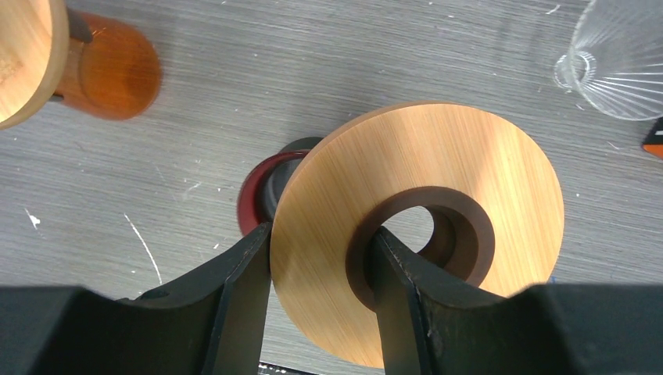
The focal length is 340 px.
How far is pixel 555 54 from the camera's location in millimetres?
299

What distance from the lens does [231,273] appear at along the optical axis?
0.09 metres

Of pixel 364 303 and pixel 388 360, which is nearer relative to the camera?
pixel 388 360

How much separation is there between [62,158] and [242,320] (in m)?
0.35

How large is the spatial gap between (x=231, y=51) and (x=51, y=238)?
267mm

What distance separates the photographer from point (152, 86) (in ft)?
1.03

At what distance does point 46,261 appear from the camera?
349mm

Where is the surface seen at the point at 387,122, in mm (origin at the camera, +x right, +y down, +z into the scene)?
(20, -24, 116)

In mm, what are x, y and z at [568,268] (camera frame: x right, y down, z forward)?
(235, 75, 327)

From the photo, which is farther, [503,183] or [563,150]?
[563,150]

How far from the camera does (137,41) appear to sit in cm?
31.0

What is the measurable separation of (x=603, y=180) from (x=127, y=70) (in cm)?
45.6

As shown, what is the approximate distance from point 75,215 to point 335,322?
0.33 meters

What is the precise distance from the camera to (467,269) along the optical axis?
0.454ft

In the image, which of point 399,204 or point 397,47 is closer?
point 399,204

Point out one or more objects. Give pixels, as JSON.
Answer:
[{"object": "glass cone", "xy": [618, 55]}]

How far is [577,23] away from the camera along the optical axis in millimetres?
278

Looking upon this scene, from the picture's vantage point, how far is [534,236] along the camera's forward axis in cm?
13.4
